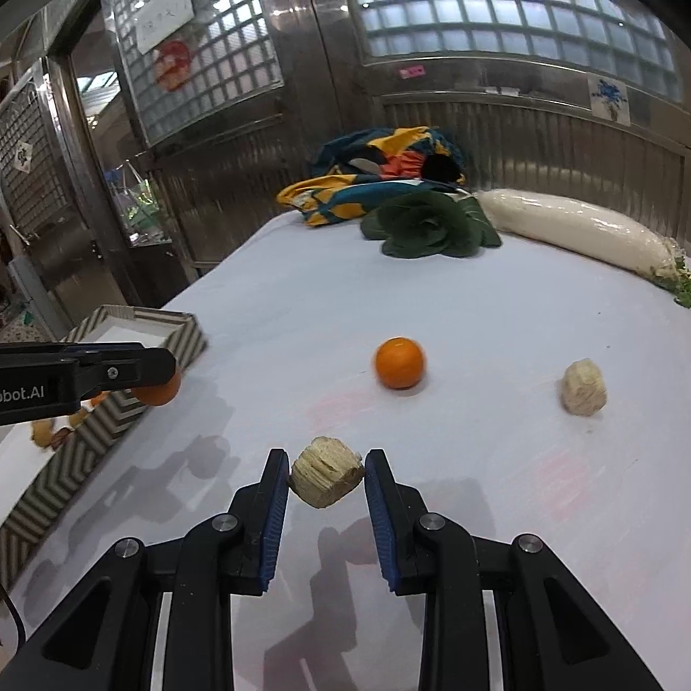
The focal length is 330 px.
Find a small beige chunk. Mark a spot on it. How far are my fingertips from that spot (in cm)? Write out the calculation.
Where the fingertips would meet: at (323, 468), depth: about 12.9 cm
Small beige chunk: at (328, 469), depth: about 10.8 cm
Ahead = object depth - fingertip depth = 10.8 - 12.9 = -2.1 cm
Right of the fingertips: about 0.1 cm
Down from the fingertips: about -0.6 cm
Total distance = sqrt(ahead^2 + right^2 + down^2) = sqrt((-2.1)^2 + 0.1^2 + (-0.6)^2) = 2.2 cm
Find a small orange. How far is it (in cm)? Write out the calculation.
Pixel: (398, 361)
Edges: (373, 363), (425, 363)
Size in the image = 425 - 373 = 52 px
True size: about 3.3 cm
Distance = focal length * true size / size in the image = 330 * 3.3 / 52 = 20.9 cm
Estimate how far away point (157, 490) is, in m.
0.188
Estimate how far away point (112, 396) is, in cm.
21.7
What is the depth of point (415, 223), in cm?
35.1
